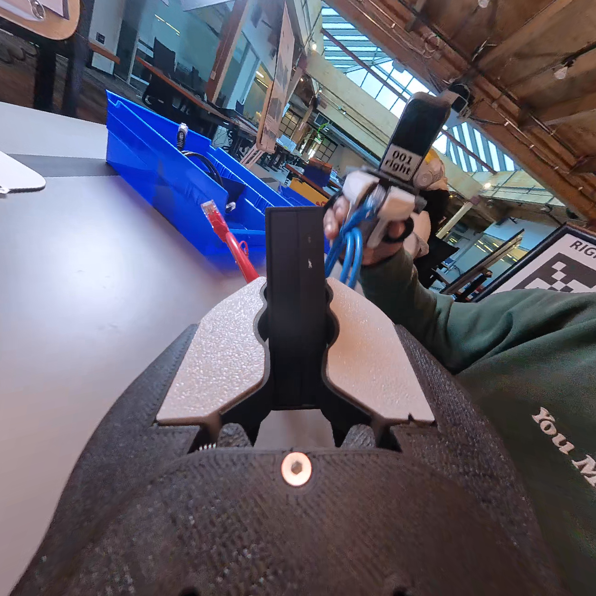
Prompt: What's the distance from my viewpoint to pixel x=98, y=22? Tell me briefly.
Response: The distance between the lens and pixel x=98, y=22 is 406.0 cm.

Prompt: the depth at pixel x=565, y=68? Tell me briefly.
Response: In camera coordinates, pixel x=565, y=68 has a depth of 288.7 cm.

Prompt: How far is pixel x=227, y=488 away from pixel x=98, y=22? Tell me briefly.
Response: The direct distance between pixel x=227, y=488 and pixel x=98, y=22 works out to 684.6 cm.

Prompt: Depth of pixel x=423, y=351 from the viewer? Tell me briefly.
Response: The depth of pixel x=423, y=351 is 8.3 cm.

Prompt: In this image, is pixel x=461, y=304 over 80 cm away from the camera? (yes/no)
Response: No.

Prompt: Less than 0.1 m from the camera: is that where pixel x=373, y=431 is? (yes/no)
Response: Yes.

